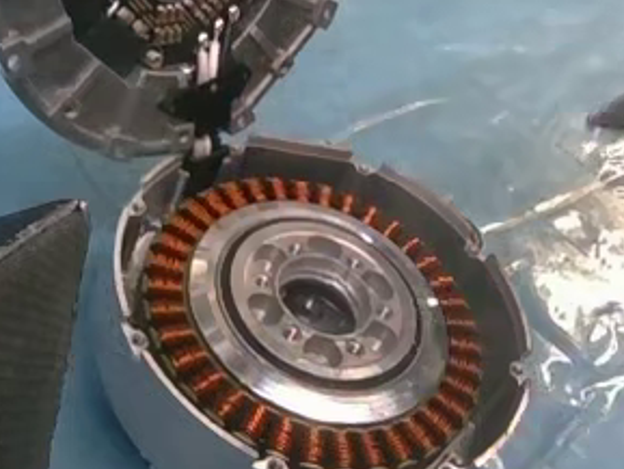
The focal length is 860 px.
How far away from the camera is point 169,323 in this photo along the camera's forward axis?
0.171 meters

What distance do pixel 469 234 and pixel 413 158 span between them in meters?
0.073

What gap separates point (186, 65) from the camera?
0.610ft

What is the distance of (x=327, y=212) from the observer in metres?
0.204

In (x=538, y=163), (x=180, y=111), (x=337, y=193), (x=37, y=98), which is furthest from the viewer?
(x=538, y=163)

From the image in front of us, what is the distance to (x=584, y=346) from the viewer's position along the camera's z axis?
249 mm

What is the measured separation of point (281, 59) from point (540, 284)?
113 millimetres

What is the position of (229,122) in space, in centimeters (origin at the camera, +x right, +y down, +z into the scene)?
(-1.9, -2.6, 19.6)

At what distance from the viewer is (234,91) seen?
0.634 ft

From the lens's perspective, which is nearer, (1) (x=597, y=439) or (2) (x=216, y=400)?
(2) (x=216, y=400)

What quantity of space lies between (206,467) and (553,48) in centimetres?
28.0

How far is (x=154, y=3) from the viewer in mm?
173

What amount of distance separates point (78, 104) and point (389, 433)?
89 millimetres

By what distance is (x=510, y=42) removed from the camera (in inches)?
14.27

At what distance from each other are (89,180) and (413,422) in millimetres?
103

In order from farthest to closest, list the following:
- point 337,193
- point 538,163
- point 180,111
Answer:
1. point 538,163
2. point 337,193
3. point 180,111

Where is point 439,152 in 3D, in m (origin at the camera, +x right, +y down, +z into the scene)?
(0.043, -0.028, 0.286)

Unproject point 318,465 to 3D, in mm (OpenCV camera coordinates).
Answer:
(1, 42, 160)

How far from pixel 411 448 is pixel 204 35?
0.321 ft

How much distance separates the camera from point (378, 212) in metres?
0.214

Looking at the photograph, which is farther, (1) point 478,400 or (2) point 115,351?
(1) point 478,400

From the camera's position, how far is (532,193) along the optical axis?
0.955 feet

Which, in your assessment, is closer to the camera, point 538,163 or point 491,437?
point 491,437
